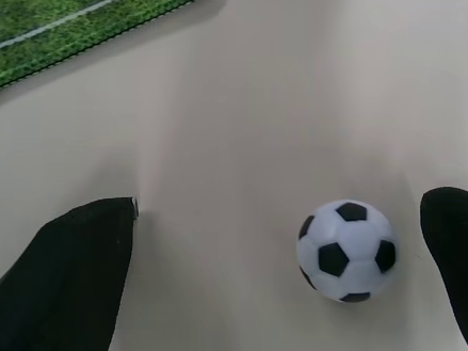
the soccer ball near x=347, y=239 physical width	23 mm
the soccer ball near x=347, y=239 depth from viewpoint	95 mm
